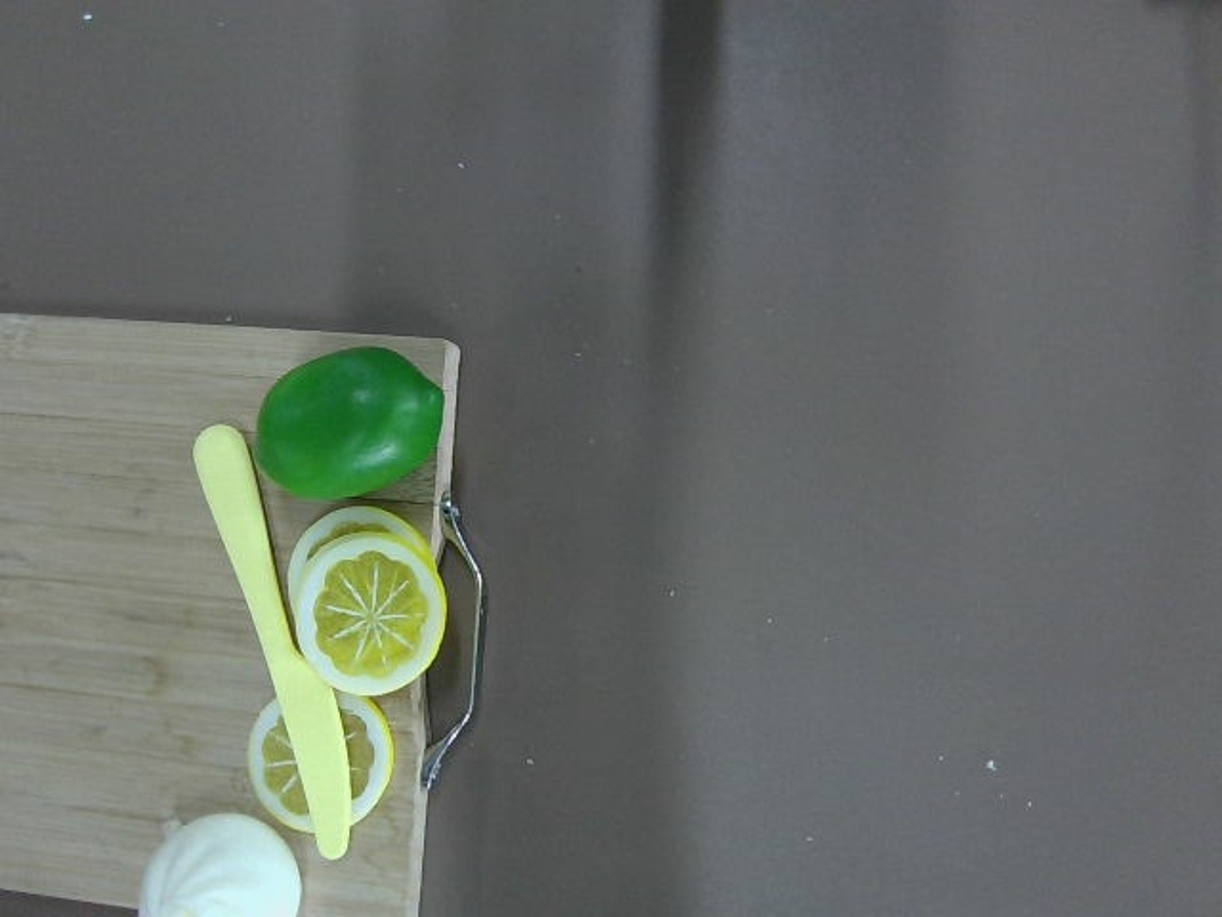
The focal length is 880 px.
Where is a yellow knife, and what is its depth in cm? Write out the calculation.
Position in the image: (222, 457)
Endpoints: (215, 427), (348, 840)
Size in the image = √((348 - 215)² + (840 - 427)²) = 434 px
Physical size ≈ 16.8 cm
Distance = focal length × physical size / size in the image = 880 × 16.8 / 434 = 34.1 cm
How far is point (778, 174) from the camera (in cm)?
34.7
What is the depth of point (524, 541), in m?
0.356
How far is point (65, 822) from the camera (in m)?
0.360
